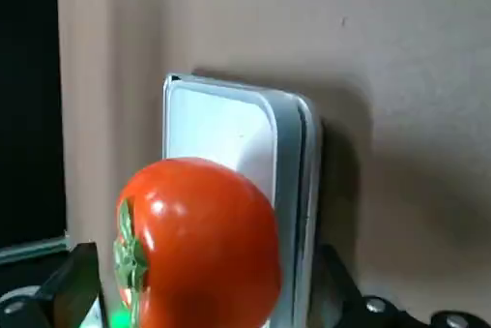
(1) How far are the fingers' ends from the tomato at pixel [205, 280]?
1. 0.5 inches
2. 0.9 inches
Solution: 2
